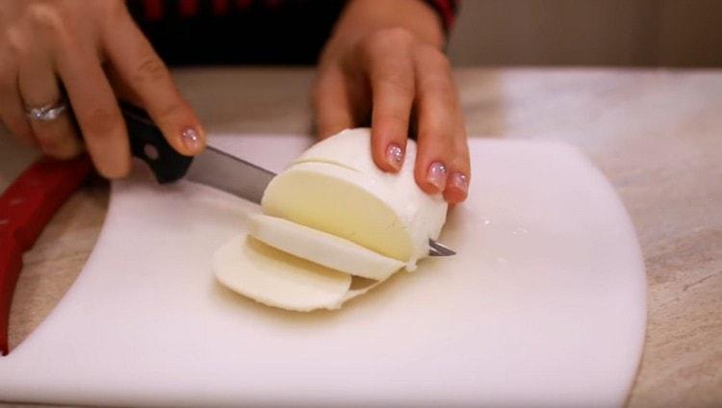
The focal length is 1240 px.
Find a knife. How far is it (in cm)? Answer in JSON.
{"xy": [206, 165], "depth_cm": 66.0}
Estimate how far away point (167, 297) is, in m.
0.59
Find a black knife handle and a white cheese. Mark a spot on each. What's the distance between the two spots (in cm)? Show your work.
Black knife handle: at (153, 145), depth ≈ 66.1 cm
White cheese: at (322, 247), depth ≈ 57.6 cm
Gap in the image plane ≈ 10.6 cm
Depth gap = 66.1 - 57.6 = 8.5 cm
Straight-line distance = sqrt(gap in the image plane^2 + depth gap^2) = sqrt(10.6^2 + 8.5^2) = 13.6 cm
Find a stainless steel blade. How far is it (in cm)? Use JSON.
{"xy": [251, 181], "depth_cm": 64.5}
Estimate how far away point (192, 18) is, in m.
0.82
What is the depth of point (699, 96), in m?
0.79
